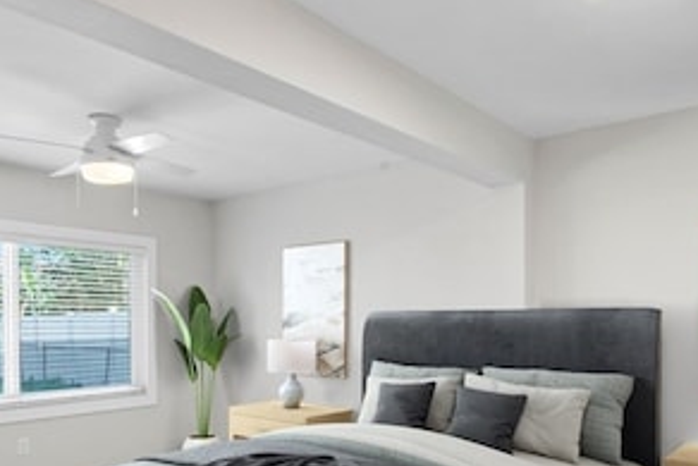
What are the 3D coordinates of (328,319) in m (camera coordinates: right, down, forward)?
(-0.15, 0.72, 4.90)

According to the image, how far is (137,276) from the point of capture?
542 cm

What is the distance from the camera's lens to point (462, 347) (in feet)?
12.8

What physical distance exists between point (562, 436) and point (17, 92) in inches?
126

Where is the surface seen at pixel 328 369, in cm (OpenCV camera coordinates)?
(-15, 111, 480)

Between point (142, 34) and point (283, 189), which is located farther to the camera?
point (283, 189)

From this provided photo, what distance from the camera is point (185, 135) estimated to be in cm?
399

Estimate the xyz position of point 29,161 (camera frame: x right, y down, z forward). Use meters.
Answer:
(-2.22, -0.46, 4.56)

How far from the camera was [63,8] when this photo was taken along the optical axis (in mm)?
1880

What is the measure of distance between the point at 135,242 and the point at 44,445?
69.0 inches

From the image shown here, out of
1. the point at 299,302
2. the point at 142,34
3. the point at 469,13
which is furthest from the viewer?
the point at 299,302

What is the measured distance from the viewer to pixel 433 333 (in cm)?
405

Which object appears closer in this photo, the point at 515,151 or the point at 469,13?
the point at 469,13

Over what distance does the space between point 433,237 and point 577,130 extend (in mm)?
1170

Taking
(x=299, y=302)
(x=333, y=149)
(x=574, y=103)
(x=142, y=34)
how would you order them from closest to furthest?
(x=142, y=34) → (x=574, y=103) → (x=333, y=149) → (x=299, y=302)

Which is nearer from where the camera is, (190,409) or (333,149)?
(333,149)

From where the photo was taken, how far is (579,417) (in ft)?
9.72

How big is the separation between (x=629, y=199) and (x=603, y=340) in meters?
0.83

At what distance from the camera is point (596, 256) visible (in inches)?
142

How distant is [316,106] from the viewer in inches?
102

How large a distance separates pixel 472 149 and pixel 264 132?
1306mm

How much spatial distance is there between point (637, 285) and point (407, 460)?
1.77m

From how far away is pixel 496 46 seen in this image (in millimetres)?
2760
